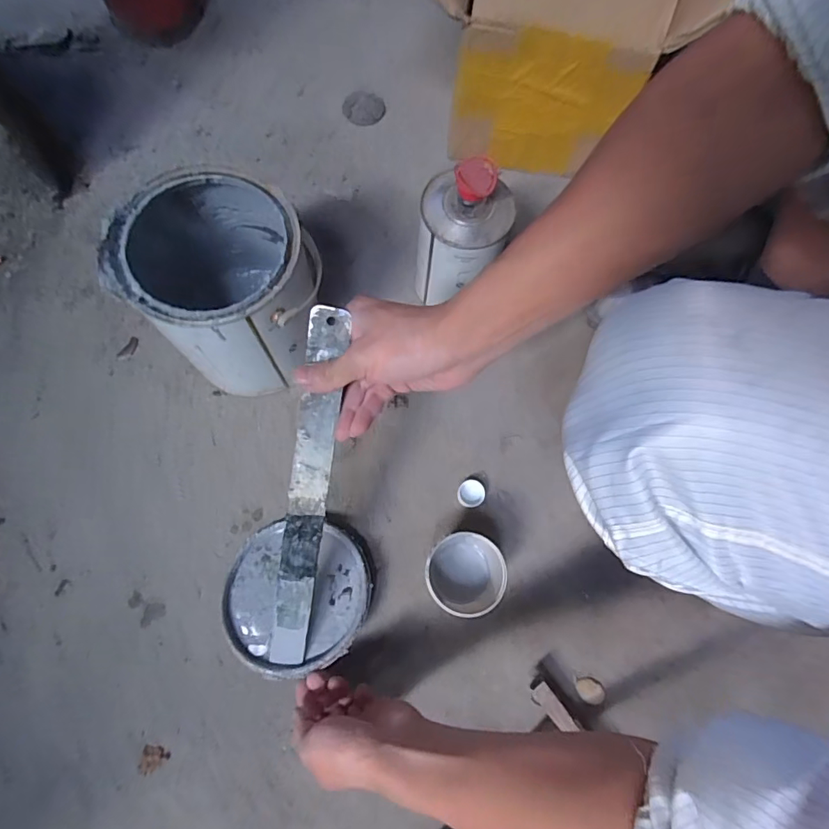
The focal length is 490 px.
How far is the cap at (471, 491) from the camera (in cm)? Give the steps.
Opposite edges: (471, 477), (471, 508)
True size ≈ 3.6 cm
Size in the image = 508 − 477 = 31 px
Distance from the camera = focal length × true size ÷ size in the image = 490 × 3.6 ÷ 31 = 56.9 cm
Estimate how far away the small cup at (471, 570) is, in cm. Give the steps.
Opposite edges: (467, 531), (467, 619)
True size ≈ 9.2 cm
Size in the image = 619 − 531 = 88 px
Distance from the camera = focal length × true size ÷ size in the image = 490 × 9.2 ÷ 88 = 51.2 cm
